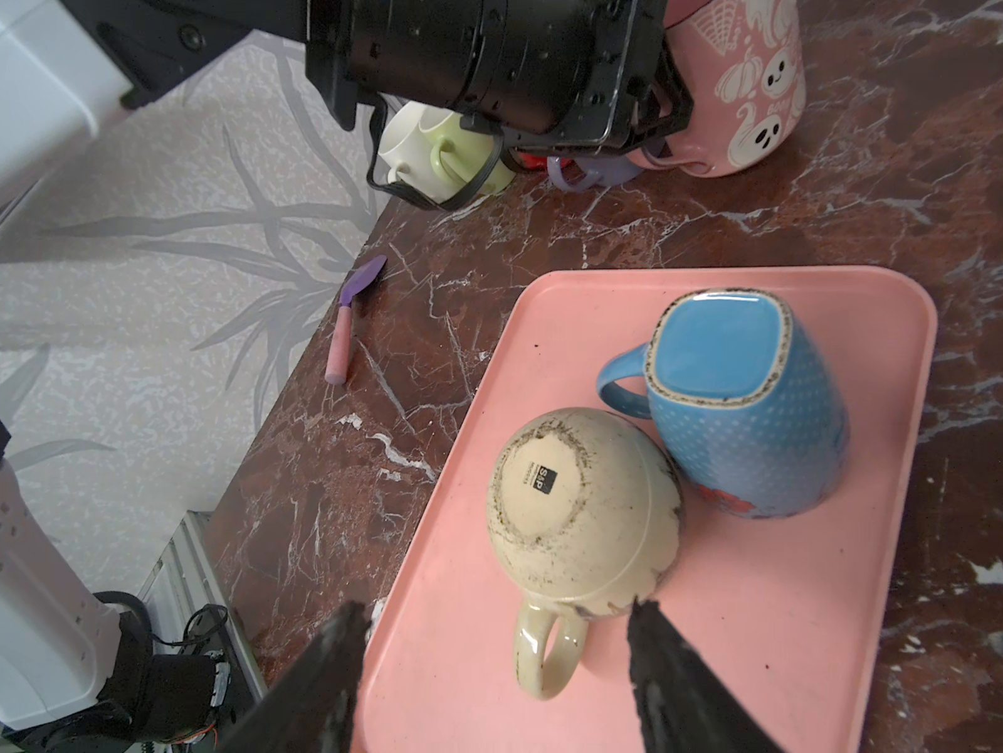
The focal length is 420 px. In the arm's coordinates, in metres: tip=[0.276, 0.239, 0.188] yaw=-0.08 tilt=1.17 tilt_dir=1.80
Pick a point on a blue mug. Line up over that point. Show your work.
Blue mug: pixel (742, 401)
Where the gripper would land: (693, 659)
Error right in the picture ≈ 0.062 m
Error up in the picture ≈ 0.066 m
Picture right, in the arm's axes = (cos(yaw), sin(yaw)) = (cos(-0.08), sin(-0.08)) = (0.997, -0.080)
Picture up, in the arm's axes = (-sin(yaw), cos(yaw)) = (0.080, 0.997)
Move = error right * picture right + error up * picture up = 0.062 * (0.997, -0.080) + 0.066 * (0.080, 0.997) = (0.067, 0.061) m
Goal = tip + move = (0.276, 0.239) + (0.067, 0.061) = (0.343, 0.300) m
Distance to move = sqrt(0.067^2 + 0.061^2) = 0.091 m
Already lined up (within 0.02 m)? 0.091 >= 0.02, so no
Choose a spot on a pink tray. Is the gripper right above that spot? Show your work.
Pink tray: pixel (771, 597)
Where the gripper would land: (693, 659)
Error right in the picture ≈ 0.042 m
Error up in the picture ≈ 0.021 m
Picture right, in the arm's axes = (cos(yaw), sin(yaw)) = (cos(-0.08), sin(-0.08)) = (0.997, -0.080)
Picture up, in the arm's axes = (-sin(yaw), cos(yaw)) = (0.080, 0.997)
Move = error right * picture right + error up * picture up = 0.042 * (0.997, -0.080) + 0.021 * (0.080, 0.997) = (0.044, 0.018) m
Goal = tip + move = (0.276, 0.239) + (0.044, 0.018) = (0.320, 0.257) m
Distance to move = sqrt(0.044^2 + 0.018^2) = 0.048 m
Lined up (within 0.02 m)? 0.048 >= 0.02, so no
